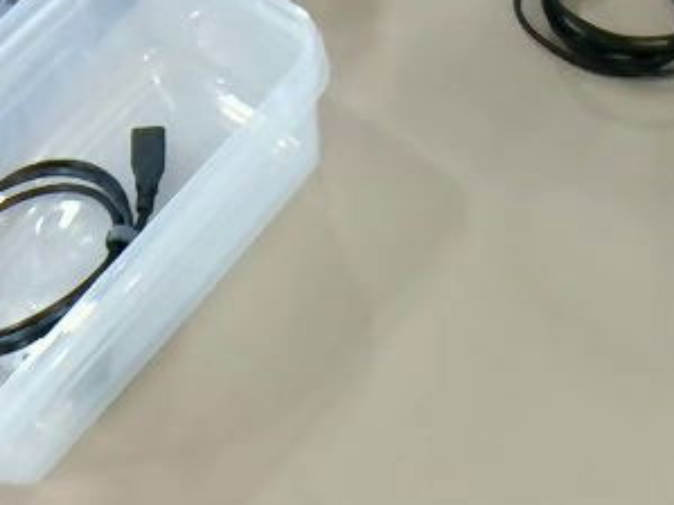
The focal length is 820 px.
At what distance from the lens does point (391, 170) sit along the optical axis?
0.529m

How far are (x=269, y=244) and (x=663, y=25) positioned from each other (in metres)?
0.328

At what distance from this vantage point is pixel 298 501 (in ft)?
1.447

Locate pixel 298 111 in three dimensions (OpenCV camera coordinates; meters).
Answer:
(-0.021, -0.077, 0.442)

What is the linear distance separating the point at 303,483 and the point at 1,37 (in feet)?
1.119

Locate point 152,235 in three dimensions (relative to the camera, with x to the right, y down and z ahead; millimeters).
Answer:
(-92, -10, 402)

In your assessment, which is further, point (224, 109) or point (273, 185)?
point (224, 109)

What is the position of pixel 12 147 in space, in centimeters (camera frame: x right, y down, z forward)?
(-22.7, -7.8, 54.3)

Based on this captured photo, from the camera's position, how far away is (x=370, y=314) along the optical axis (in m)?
0.486

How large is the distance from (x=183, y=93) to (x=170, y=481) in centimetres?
27.4

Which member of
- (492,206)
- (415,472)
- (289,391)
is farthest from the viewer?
(492,206)

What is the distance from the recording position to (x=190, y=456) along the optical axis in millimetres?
462

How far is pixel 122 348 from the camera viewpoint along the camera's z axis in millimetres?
451

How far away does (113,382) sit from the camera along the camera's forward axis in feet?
1.532

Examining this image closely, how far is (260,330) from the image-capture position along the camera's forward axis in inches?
19.36

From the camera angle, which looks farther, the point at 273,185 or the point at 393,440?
the point at 273,185

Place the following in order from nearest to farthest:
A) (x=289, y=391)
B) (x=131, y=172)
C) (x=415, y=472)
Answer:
(x=415, y=472) < (x=289, y=391) < (x=131, y=172)

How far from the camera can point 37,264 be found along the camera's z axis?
530 mm

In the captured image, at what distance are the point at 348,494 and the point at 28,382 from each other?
0.605 feet

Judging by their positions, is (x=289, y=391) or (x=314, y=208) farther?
(x=314, y=208)

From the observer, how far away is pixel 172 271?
1.464ft

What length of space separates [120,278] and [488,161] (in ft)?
0.822

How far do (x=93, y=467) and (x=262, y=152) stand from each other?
8.41 inches
